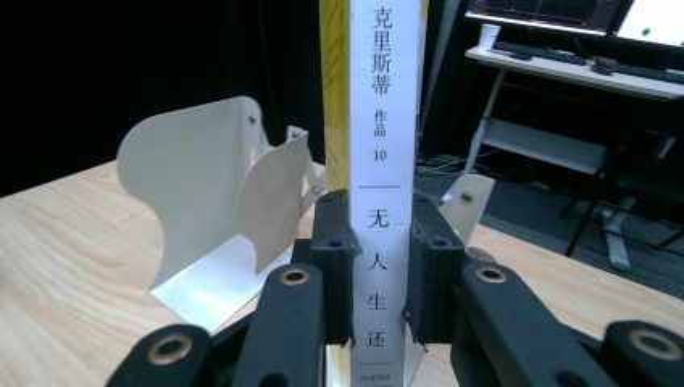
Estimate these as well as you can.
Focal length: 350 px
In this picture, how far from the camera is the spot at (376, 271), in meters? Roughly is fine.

~0.08 meters.

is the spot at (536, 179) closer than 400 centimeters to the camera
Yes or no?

Yes.

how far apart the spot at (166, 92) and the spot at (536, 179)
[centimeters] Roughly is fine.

~193 centimeters.

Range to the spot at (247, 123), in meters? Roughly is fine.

~0.37 meters.

